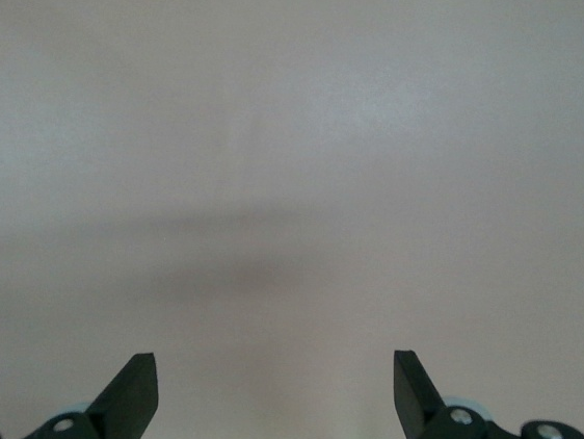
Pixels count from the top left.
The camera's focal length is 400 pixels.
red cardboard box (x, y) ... not in this picture
table position in the image ... (x=275, y=376)
